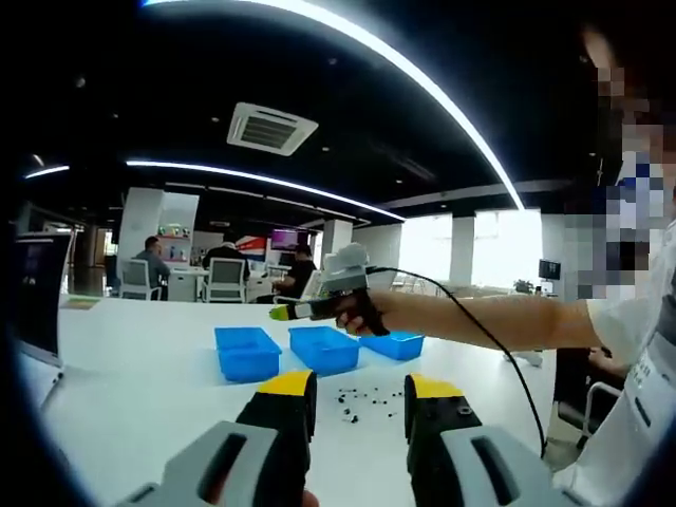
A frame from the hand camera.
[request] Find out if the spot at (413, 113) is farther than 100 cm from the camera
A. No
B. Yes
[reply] B.
